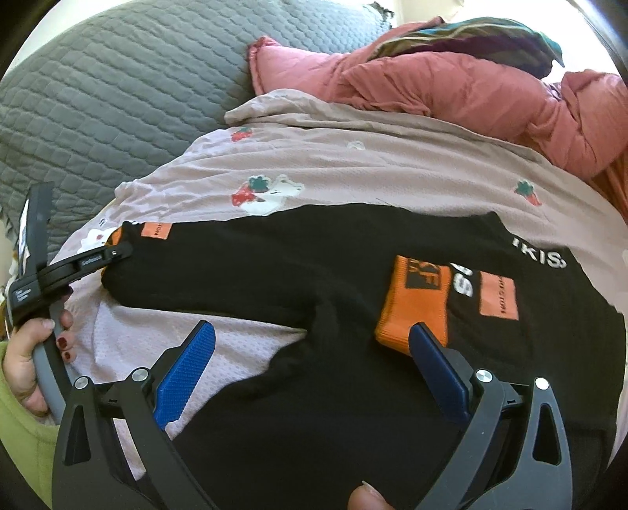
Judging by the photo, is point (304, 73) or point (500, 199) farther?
point (304, 73)

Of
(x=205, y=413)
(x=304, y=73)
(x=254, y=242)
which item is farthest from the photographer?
(x=304, y=73)

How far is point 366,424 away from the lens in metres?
0.116

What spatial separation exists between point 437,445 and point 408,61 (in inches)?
22.45

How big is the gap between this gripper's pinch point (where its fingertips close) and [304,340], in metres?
0.031

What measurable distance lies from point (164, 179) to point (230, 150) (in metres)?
0.142

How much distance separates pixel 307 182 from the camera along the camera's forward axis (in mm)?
320

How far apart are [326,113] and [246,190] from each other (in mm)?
300

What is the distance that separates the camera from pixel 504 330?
14.4 centimetres

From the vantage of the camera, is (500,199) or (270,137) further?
(270,137)

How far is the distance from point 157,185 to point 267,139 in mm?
241

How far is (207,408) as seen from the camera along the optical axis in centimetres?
12.1

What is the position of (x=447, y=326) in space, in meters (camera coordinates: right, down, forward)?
(0.099, 0.050, 0.151)

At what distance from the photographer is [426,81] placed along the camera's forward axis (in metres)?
0.327

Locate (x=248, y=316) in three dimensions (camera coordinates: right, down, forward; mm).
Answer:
(-50, 46, 183)

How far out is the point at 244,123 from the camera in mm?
529

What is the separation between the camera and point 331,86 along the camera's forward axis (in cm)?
48.1

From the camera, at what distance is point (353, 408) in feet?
0.410

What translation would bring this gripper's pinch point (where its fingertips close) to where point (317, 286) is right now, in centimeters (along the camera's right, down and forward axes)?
(0.3, -1.4, 5.5)

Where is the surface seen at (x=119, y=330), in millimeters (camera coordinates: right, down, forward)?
(-195, 74, 178)

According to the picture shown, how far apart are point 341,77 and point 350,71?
3.0cm

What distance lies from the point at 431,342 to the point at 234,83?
77.7 cm

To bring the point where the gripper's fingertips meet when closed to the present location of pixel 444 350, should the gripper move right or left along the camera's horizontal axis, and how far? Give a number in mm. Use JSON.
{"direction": "right", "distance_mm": 52}

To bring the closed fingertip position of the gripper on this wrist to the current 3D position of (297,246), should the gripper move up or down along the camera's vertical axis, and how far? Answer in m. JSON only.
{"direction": "up", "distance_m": 0.048}

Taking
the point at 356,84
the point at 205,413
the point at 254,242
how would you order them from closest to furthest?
the point at 205,413
the point at 254,242
the point at 356,84

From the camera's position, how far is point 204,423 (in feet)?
0.378

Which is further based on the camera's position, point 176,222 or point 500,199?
point 176,222
